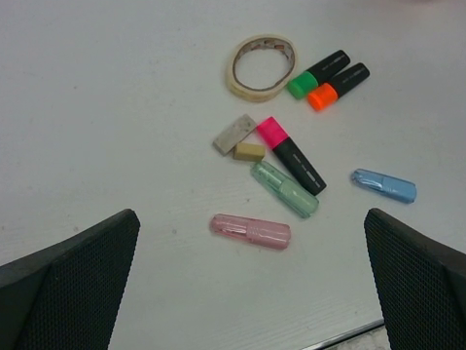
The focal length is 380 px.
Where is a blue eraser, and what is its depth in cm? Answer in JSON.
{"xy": [384, 186], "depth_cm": 46.0}
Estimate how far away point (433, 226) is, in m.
0.476
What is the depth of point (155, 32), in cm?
45.5
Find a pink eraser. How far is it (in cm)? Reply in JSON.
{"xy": [250, 229], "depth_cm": 39.8}
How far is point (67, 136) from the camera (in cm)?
38.7
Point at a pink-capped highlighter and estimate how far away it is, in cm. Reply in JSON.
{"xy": [290, 154], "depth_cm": 43.5}
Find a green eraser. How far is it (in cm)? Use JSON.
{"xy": [284, 189], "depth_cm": 42.3}
